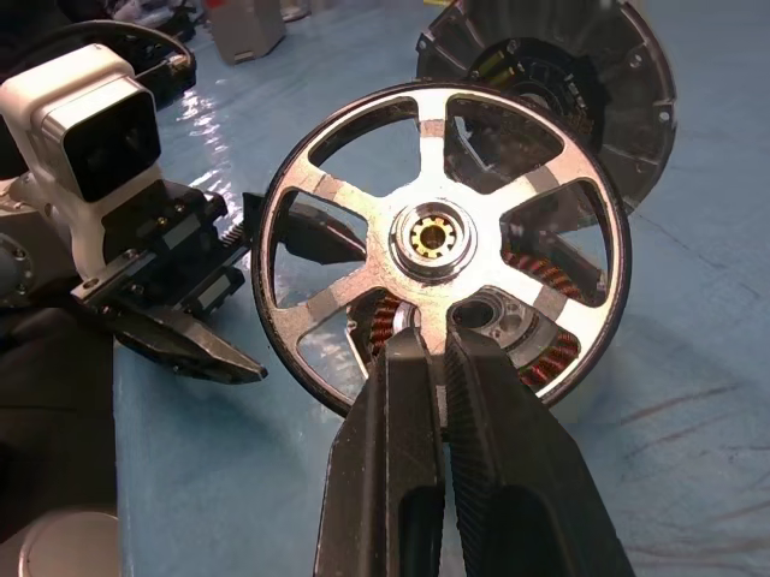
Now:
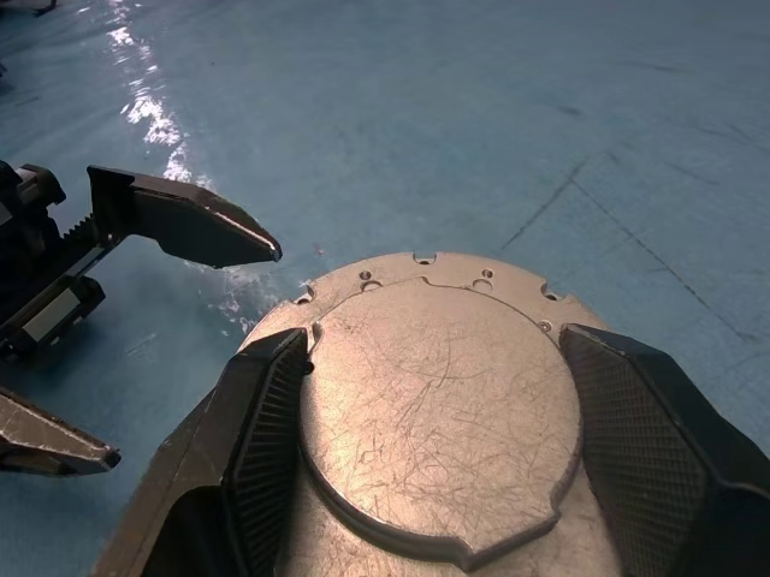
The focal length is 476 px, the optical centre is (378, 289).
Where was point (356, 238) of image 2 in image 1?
hidden
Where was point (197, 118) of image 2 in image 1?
hidden
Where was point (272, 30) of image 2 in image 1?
[336, 99]
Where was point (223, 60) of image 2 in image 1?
[300, 125]
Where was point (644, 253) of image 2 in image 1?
[639, 218]
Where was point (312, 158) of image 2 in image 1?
[381, 183]
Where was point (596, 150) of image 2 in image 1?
hidden
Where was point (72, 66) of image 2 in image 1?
[182, 142]
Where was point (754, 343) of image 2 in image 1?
[722, 266]
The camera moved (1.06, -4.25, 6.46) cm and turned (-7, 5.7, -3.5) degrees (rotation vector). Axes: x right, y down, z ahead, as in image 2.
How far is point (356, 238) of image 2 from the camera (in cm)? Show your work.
Match in image 1: hidden, so can't triangulate
Estimated depth ≈ 19.4 cm
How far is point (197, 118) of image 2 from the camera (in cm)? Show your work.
Match in image 1: hidden, so can't triangulate
Estimated depth ≈ 28.7 cm
